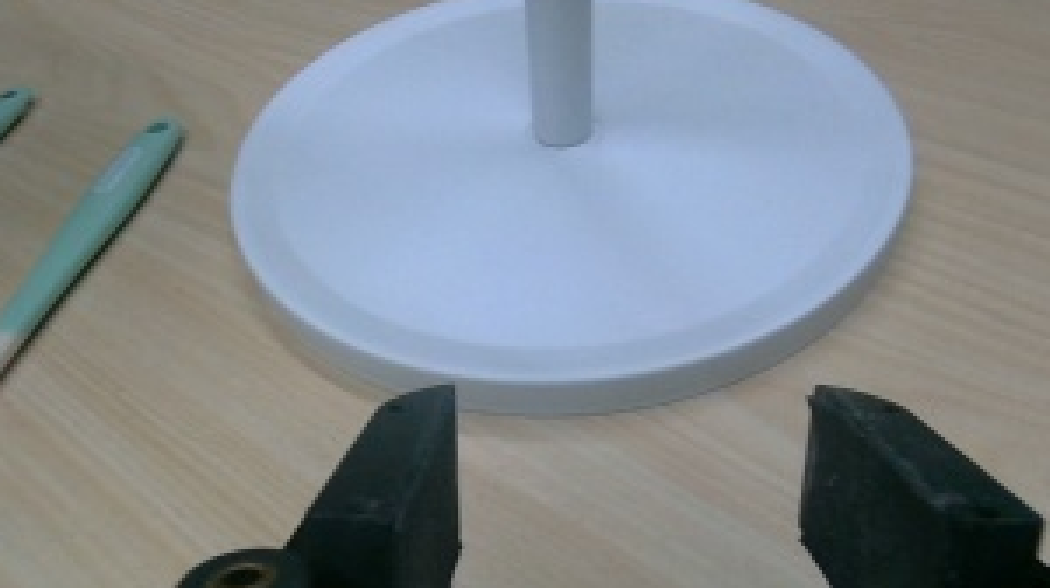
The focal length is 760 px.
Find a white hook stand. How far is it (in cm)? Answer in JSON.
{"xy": [589, 274], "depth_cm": 20.0}
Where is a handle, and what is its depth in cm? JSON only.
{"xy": [110, 201], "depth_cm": 23.9}
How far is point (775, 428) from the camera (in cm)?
18.0
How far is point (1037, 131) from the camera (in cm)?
24.5
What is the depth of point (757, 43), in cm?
26.8
